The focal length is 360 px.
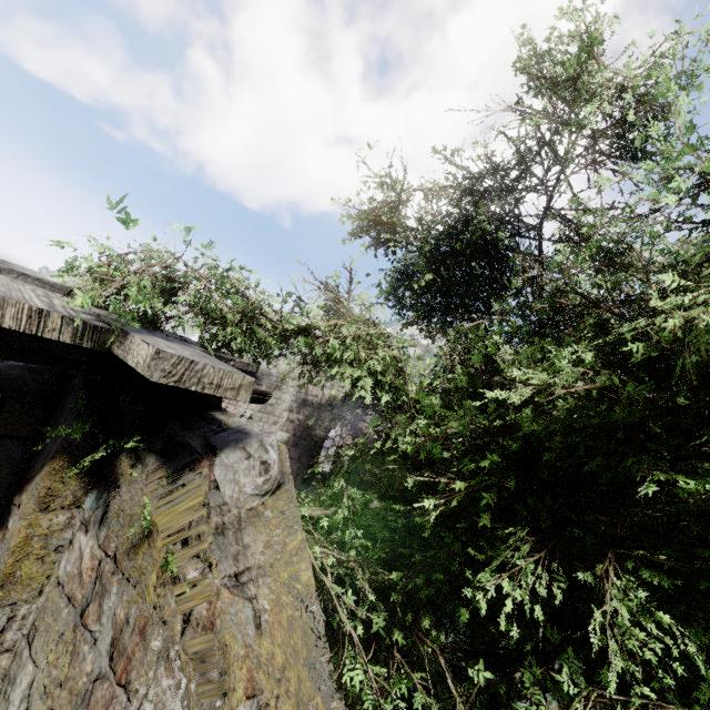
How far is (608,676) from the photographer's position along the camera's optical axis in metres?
1.89

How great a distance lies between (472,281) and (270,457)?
12.4 feet

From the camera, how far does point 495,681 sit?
9.99ft

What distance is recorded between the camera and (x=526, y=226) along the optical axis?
4.98m

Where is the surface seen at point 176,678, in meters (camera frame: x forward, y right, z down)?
(1.90, -0.95, 1.73)

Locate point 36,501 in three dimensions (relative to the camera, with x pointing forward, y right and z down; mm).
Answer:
(2695, -2422, 1116)

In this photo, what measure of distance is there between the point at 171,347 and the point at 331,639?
4.83m

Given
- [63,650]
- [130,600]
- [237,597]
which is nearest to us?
[237,597]

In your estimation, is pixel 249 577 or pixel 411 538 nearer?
pixel 249 577

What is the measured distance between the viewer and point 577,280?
13.8 feet

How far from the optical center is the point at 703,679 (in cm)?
296

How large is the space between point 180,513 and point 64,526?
1529mm

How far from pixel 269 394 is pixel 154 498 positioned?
122 cm

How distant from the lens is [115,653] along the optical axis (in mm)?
2211

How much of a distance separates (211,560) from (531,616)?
3656 millimetres

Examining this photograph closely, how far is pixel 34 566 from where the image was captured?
8.83 ft

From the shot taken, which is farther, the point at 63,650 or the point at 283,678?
the point at 63,650

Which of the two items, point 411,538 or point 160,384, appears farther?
point 411,538

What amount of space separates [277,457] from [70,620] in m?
1.83

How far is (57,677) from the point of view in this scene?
2393mm

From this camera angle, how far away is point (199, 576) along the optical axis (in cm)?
201

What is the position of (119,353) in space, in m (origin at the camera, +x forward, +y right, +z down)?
(2.02, -1.34, -0.01)

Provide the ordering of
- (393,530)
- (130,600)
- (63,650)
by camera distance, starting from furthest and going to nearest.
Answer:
(393,530), (63,650), (130,600)
